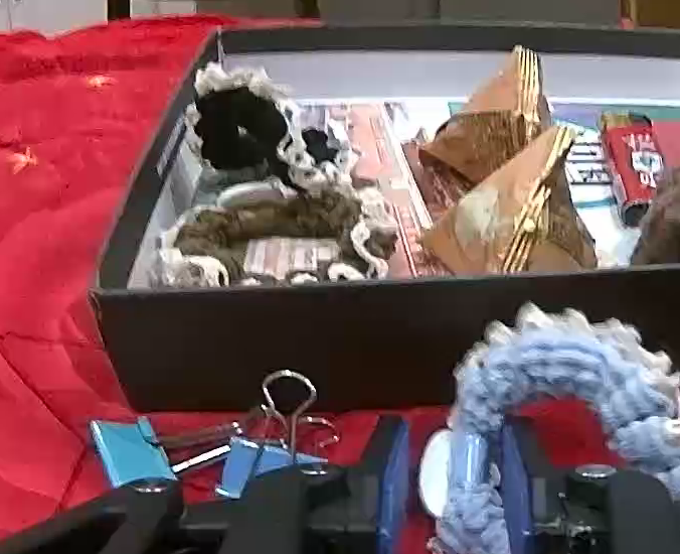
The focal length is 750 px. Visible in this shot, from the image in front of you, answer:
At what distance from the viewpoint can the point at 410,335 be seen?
0.18 m

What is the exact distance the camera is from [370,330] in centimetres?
18.2

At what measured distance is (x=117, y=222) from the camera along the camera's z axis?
0.683ft

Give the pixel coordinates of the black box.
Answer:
(557, 291)

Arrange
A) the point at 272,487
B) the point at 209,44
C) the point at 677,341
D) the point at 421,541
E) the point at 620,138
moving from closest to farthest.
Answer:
the point at 272,487, the point at 421,541, the point at 677,341, the point at 620,138, the point at 209,44

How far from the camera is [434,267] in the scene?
23.9 centimetres

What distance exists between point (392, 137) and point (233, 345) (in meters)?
0.17

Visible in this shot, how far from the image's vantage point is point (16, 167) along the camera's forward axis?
33.4 cm

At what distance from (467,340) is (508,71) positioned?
12.4cm

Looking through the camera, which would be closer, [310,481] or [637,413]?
[310,481]

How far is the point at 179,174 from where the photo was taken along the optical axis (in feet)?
0.91

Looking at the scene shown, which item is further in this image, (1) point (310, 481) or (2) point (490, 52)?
(2) point (490, 52)

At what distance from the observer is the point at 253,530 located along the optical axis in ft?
0.28

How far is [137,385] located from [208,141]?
4.28 inches

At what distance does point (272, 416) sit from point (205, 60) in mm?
201

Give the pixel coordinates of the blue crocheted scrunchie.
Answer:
(583, 403)

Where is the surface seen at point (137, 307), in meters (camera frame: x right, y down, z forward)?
(-0.050, 0.007, 0.179)

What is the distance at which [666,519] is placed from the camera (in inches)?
3.28

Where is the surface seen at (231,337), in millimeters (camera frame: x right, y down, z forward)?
(-27, 15, 183)
